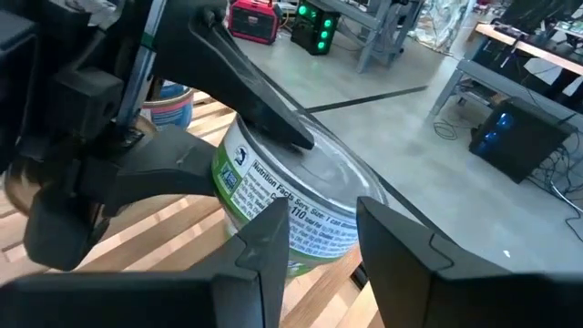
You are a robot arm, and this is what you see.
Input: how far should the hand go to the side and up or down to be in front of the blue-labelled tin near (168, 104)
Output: Left: 11.7cm, up: 1.4cm.
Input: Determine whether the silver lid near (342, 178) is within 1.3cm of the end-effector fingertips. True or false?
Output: False.
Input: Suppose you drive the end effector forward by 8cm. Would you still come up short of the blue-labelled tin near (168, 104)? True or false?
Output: True.
